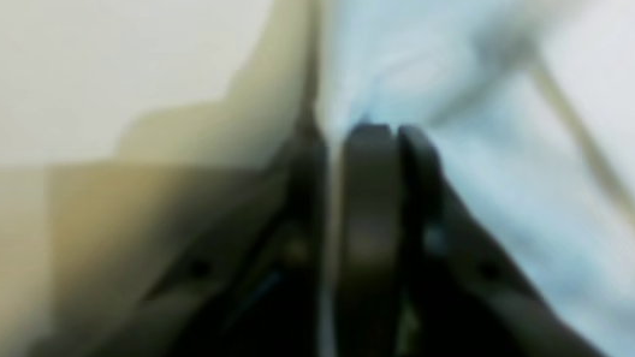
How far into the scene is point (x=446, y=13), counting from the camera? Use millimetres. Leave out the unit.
118
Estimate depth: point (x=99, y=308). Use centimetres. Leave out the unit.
12.5
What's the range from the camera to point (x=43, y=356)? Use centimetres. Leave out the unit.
12.6
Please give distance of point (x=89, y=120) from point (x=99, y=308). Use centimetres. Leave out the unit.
3.6
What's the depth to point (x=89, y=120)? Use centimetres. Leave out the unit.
11.5
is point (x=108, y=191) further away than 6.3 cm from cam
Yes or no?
yes
